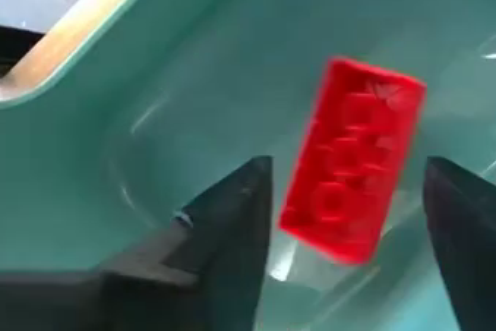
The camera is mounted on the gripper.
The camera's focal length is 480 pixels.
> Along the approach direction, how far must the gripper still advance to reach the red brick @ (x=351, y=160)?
about 2.8 cm
